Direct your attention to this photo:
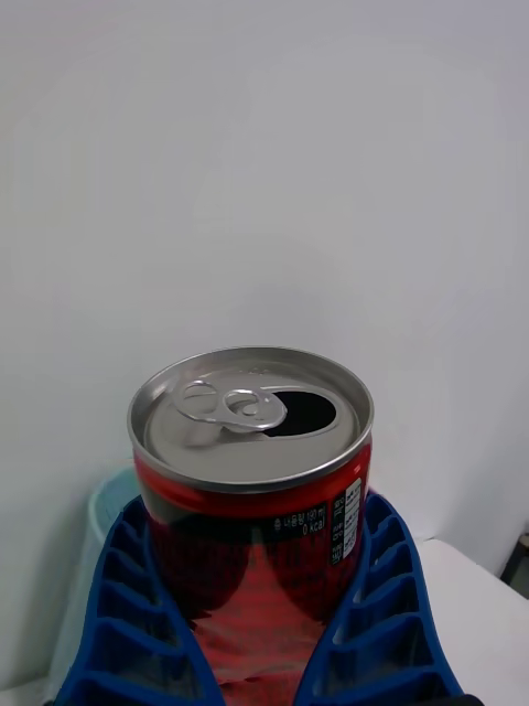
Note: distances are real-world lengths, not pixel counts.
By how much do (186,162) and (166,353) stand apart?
155 millimetres

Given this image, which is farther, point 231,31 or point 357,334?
point 357,334

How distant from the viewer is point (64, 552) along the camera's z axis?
380mm

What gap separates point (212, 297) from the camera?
15.15 inches

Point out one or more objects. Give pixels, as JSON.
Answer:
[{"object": "light blue bin", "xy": [98, 552]}, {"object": "can", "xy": [257, 487]}]

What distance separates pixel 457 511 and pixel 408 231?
719 millimetres

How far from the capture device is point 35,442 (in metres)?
0.333

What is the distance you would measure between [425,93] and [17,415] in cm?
50.3

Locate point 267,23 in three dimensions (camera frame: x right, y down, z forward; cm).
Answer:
(0.3, -25.7, 33.3)

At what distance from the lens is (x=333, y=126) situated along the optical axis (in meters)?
0.404

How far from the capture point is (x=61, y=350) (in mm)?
321

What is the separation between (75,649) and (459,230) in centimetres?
61.8

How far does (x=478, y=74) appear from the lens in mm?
498

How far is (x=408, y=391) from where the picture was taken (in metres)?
0.649

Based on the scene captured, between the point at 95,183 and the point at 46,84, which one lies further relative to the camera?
the point at 95,183

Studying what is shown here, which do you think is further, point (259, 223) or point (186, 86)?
point (259, 223)

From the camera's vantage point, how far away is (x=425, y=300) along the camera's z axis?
593mm

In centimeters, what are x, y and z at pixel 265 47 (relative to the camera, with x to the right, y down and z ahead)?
(0.2, -24.2, 33.8)
